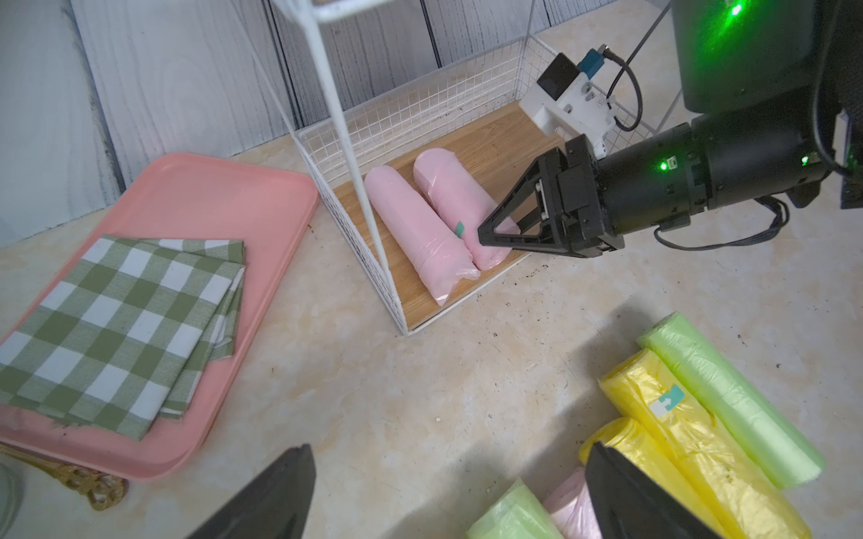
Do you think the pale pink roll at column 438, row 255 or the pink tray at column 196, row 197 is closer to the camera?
pale pink roll
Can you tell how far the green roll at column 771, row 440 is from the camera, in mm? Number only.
212
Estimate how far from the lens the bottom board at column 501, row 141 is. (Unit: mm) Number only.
381
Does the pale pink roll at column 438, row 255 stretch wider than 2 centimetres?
yep
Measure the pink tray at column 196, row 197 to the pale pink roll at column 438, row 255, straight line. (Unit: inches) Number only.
12.0
